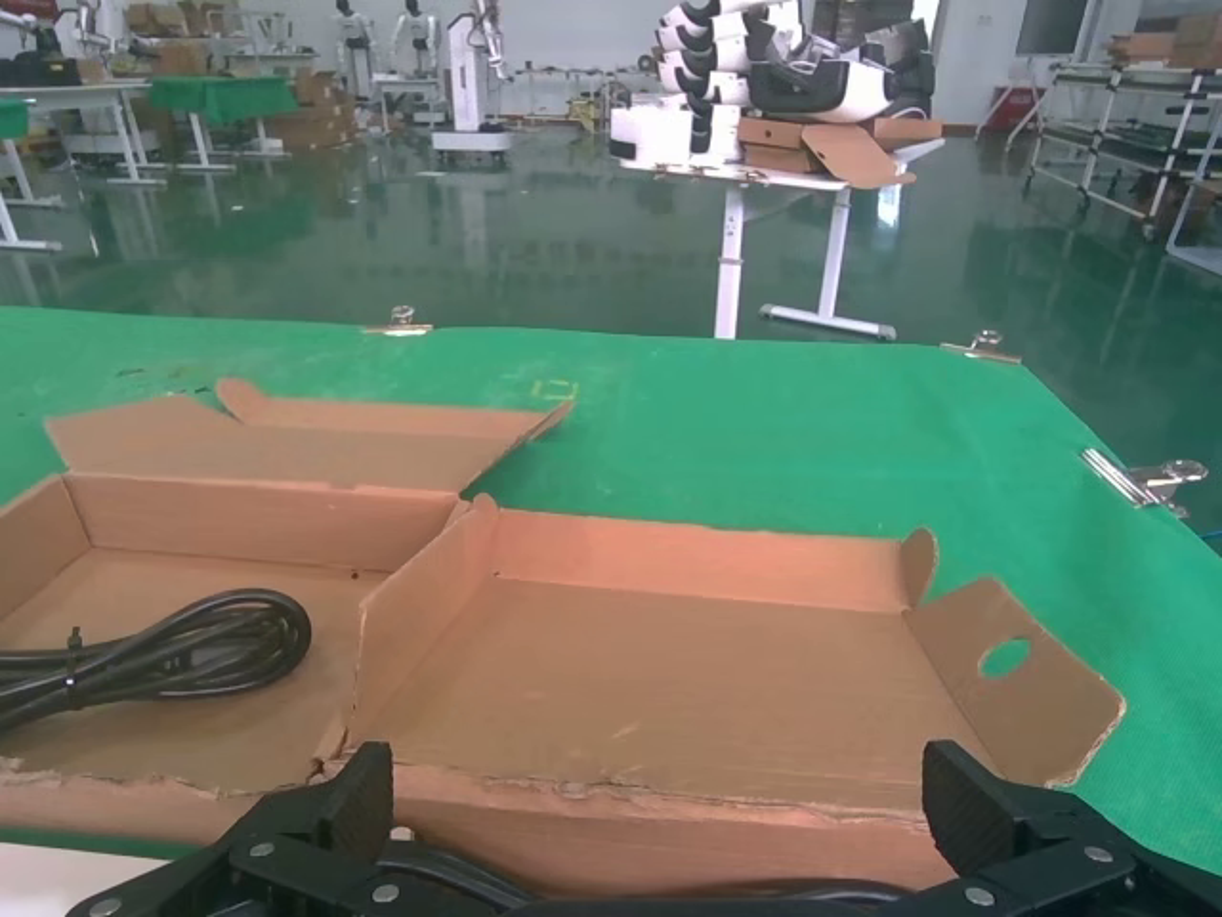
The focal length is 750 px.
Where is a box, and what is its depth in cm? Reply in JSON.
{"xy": [621, 707], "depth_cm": 30.6}
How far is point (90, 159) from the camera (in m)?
4.662
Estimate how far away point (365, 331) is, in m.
0.790
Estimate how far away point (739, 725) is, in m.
0.298
